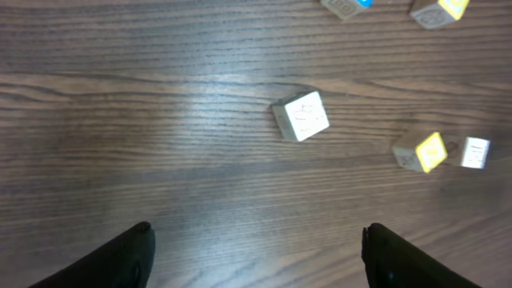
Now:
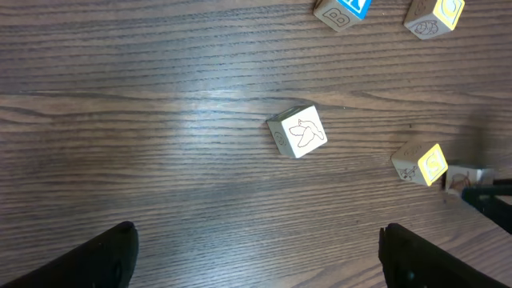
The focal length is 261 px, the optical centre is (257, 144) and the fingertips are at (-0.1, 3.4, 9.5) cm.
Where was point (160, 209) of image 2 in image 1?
[169, 186]
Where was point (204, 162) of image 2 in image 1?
[211, 143]
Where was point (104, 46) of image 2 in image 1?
[118, 29]
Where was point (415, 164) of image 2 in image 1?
[414, 152]
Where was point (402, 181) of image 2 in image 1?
[401, 168]
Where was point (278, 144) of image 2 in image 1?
[281, 128]
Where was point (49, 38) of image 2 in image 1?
[67, 21]
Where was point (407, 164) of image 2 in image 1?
[406, 152]
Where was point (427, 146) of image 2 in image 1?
[427, 135]
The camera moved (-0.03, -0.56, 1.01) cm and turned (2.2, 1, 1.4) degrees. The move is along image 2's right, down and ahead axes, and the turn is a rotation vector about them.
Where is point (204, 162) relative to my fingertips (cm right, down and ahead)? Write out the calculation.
Same point in image 1: (211, 143)
Lens distortion: small
Corrected for the turn = (211, 143) rotated by (-2.2, -1, -1.4) degrees = (206, 154)
Disparity in y = 154 - 162 = -8 px, too small to triangulate
Depth: about 19.9 cm
Right of the camera = (x - centre x) * depth / focal length = (204 - 257) * 19.9 / 261 = -4.0 cm
Down from the camera = (y - centre y) * depth / focal length = (162 - 144) * 19.9 / 261 = 1.4 cm
From the fingertips = (right, down, depth) - fingertips = (-4.0, 1.4, 19.9) - (-0.1, 3.4, 9.5) = (-3.9, -2.0, 10.4) cm
Would closing now pinch that exact spot? no
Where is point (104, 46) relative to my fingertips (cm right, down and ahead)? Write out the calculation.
Same point in image 1: (118, 29)
Lens distortion: small
Corrected for the turn = (118, 29) rotated by (-2.2, -1, -1.4) degrees = (112, 43)
Disparity in x = 112 - 104 = 8 px, too small to triangulate
Depth: about 17.0 cm
Right of the camera: about -10.1 cm
Down from the camera: about -6.5 cm
From the fingertips = (right, down, depth) - fingertips = (-10.1, -6.5, 17.0) - (-0.1, 3.4, 9.5) = (-10.0, -9.9, 7.5) cm
Would closing now pinch that exact spot? no
